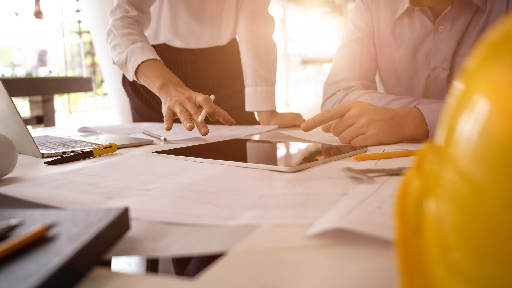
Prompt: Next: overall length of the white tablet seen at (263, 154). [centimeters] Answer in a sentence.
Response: I'd guess 27.9 cm.

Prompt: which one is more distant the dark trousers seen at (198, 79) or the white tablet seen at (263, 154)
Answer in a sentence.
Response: I think the dark trousers.

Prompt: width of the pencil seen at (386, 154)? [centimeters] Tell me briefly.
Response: Roughly 0.7 cm.

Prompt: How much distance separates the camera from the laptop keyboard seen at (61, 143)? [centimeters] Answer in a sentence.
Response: The laptop keyboard seen at (61, 143) sits about 66.3 cm away.

